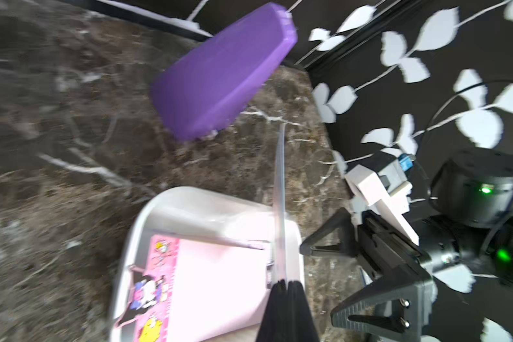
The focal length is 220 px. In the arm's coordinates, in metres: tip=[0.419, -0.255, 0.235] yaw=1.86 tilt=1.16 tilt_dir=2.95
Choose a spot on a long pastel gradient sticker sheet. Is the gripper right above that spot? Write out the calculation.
Long pastel gradient sticker sheet: pixel (204, 297)
Going straight down, the gripper lands at: (148, 289)
Offset right in the image ≈ 0.075 m
Offset up in the image ≈ -0.008 m
Image right, in the arm's axes = (cos(yaw), sin(yaw)) = (cos(1.86), sin(1.86)) = (-0.285, 0.958)
Image up, in the arm's axes = (-sin(yaw), cos(yaw)) = (-0.958, -0.285)
Move = offset right * image right + offset up * image up = 0.075 * (-0.285, 0.958) + (-0.008) * (-0.958, -0.285) = (-0.014, 0.074) m
Target = tip + move = (0.419, -0.255) + (-0.014, 0.074) = (0.405, -0.181) m
Length of the move = sqrt((-0.014)^2 + 0.074^2) = 0.075 m
Lined up (within 0.02 m)? 0.075 >= 0.02, so no
